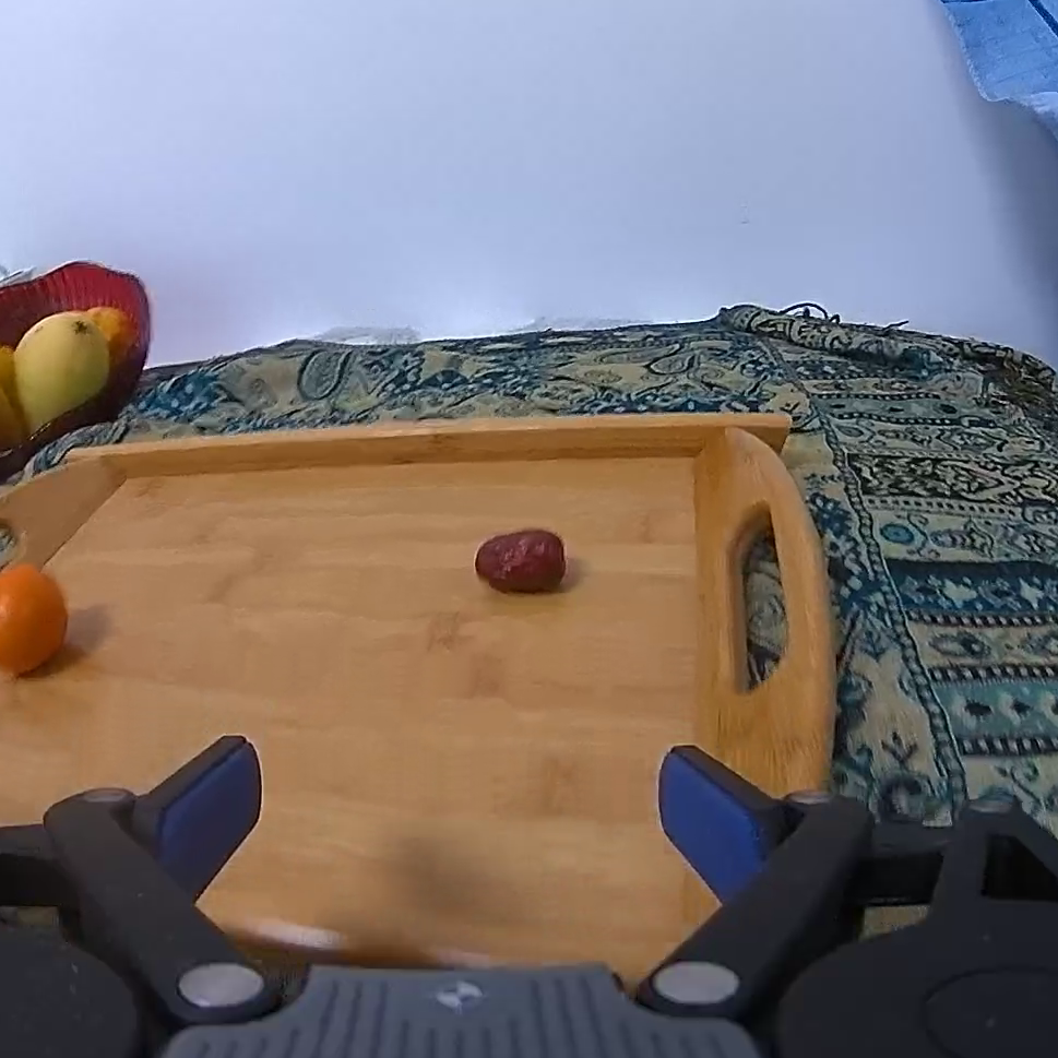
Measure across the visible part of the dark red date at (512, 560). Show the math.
Actual span ≈ 3.1 cm
Opposite edges: (475, 560), (566, 560)
Apparent span = 566 - 475 = 91 px
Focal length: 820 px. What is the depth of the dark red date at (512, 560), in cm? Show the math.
Distance = focal length · actual span / apparent span = 820 · 3.1 / 91 = 27.9 cm
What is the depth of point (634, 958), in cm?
16.3
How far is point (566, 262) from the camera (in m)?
0.639
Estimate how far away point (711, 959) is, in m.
0.061
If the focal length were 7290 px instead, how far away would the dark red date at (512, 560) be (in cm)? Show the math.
Distance = focal length · actual span / apparent span = 7290 · 3.1 / 91 = 248.3 cm
